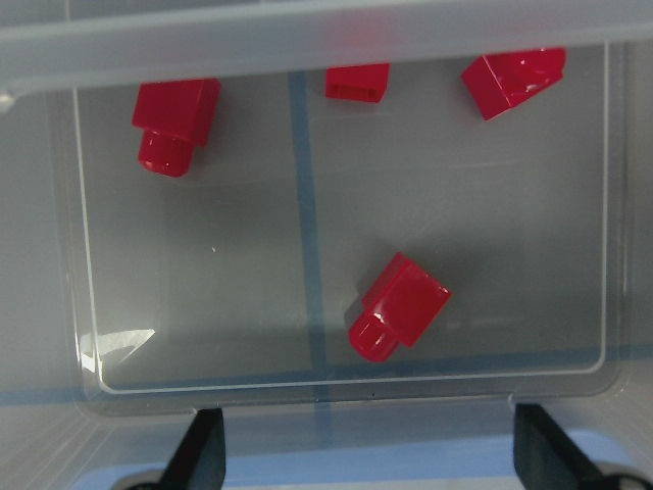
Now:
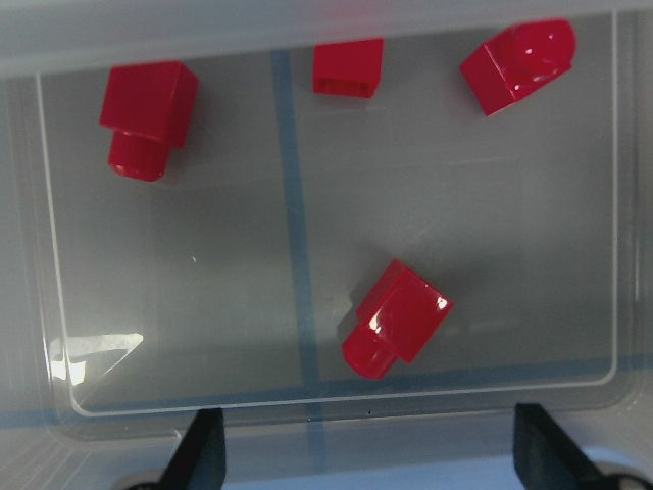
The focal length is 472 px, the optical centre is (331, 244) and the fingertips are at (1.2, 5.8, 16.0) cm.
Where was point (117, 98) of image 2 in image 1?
[148, 102]
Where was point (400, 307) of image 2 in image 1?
[402, 296]
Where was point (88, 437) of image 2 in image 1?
[112, 413]
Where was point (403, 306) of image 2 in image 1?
[405, 295]
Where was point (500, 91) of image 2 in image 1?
[497, 98]
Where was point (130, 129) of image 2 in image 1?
[159, 129]
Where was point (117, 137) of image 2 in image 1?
[148, 136]
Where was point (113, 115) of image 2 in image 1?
[144, 116]
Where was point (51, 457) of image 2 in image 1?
[78, 432]
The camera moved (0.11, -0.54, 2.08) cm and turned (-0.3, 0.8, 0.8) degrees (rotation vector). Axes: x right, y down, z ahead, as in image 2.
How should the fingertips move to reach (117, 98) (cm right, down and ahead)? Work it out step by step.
Match in image 1: (148, 102)
Lens distortion: small
With the camera's turn undone = (148, 102) rotated by (0.3, -0.8, -0.8) degrees = (138, 101)
Disparity in x = 138 - 117 = 21 px
Pixels from centre = 138 - 331 = -193 px
Depth = (focal length * move right - pixels from centre * move ahead) / disparity = (472 * 0.11 - (-193) * 2.08) / 21 = (51.92 - (-401.44)) / 21 = 453.36 / 21 = 21.6 cm
Right of the camera = (x - centre x) * depth / focal length = (117 - 331) * 21.6 / 472 = -9.8 cm
Down from the camera = (y - centre y) * depth / focal length = (98 - 244) * 21.6 / 472 = -6.7 cm
Offset = (right, down, depth) - fingertips = (-9.8, -6.7, 21.6) - (1.2, 5.8, 16.0) = (-11.0, -12.5, 5.6) cm
If I closed now, would that point be between the fingertips? no
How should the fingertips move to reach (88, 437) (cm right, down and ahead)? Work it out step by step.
Match in image 1: (112, 413)
Lens distortion: small
With the camera's turn undone = (112, 413) rotated by (0.3, -0.8, -0.8) degrees = (107, 414)
Disparity in y = 414 - 437 = -23 px
Pixels from centre = 414 - 244 = 170 px
Depth = (focal length * move down - pixels from centre * move ahead) / disparity = (472 * (-0.54) - 170 * 2.08) / (-23) = (-254.88 - 353.6) / (-23) = -608.48 / (-23) = 26.5 cm
Right of the camera = (x - centre x) * depth / focal length = (88 - 331) * 26.5 / 472 = -13.6 cm
Down from the camera = (y - centre y) * depth / focal length = (437 - 244) * 26.5 / 472 = 10.8 cm
Offset = (right, down, depth) - fingertips = (-13.6, 10.8, 26.5) - (1.2, 5.8, 16.0) = (-14.8, 5.0, 10.5) cm
If I closed now, would that point be between the fingertips? no
